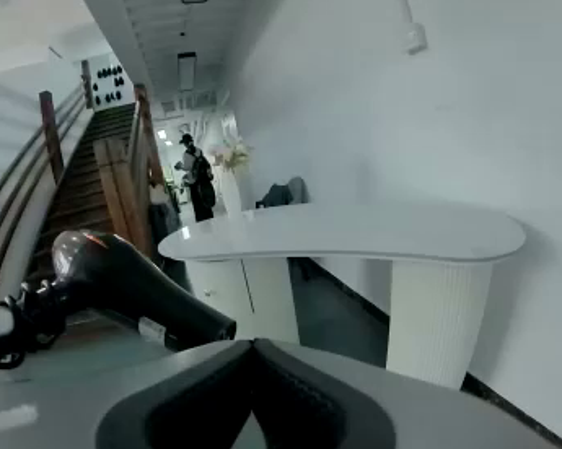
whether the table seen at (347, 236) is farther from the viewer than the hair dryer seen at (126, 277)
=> yes
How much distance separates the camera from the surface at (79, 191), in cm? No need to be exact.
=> around 221 centimeters
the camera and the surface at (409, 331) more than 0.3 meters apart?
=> yes
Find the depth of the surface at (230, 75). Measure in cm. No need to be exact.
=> around 280 centimeters
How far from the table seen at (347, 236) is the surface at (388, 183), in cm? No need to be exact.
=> around 55 centimeters
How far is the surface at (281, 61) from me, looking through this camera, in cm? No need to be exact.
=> around 157 centimeters
